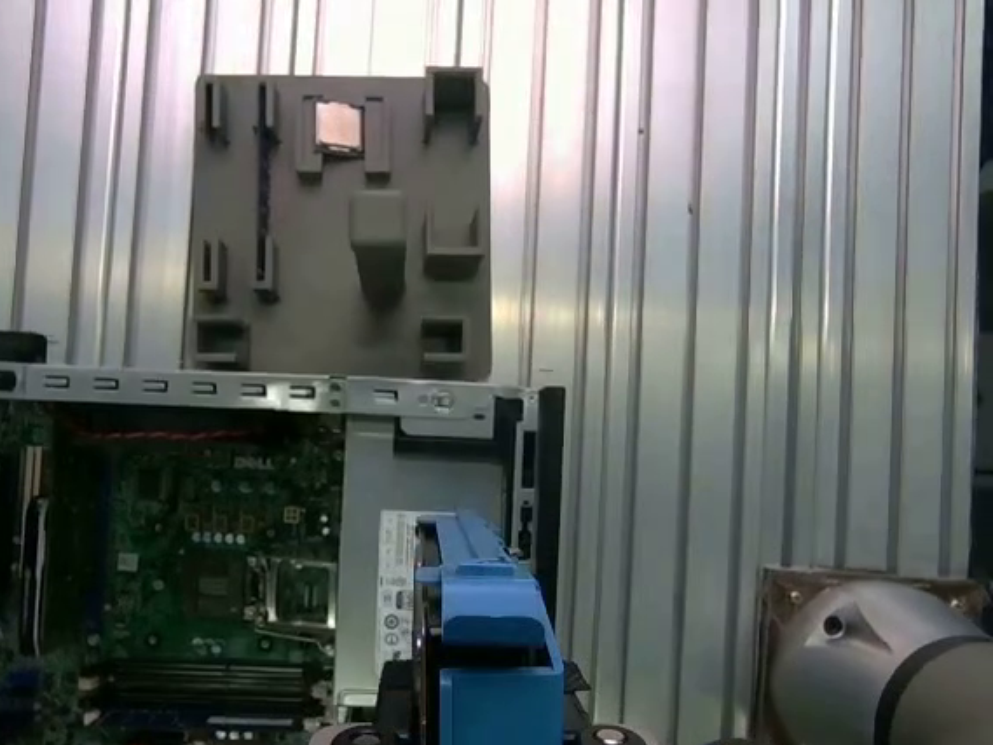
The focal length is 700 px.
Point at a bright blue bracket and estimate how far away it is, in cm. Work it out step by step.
Location: (498, 714)
Edge pixels: (440, 676), (562, 664)
Size in pixels = sqrt((562 - 440)^2 + (676 - 664)^2) = 123 px
True size ≈ 2.1 cm
Depth = focal length * true size / size in pixels = 700 * 2.1 / 123 = 12.0 cm
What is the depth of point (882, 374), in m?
0.51
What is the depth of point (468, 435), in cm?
32.0
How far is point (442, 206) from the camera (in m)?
0.49
